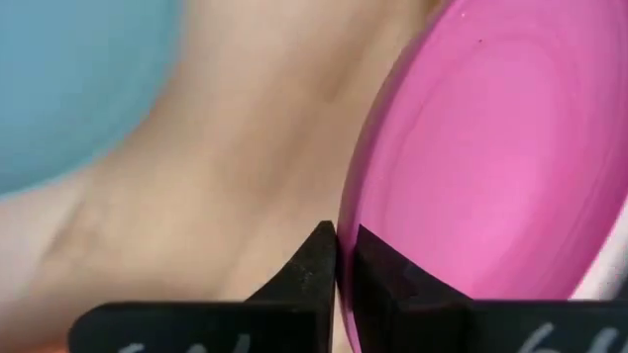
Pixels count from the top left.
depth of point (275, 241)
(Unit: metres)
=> 0.219 m
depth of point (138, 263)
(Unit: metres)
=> 0.181 m
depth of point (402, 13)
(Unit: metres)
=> 0.212 m
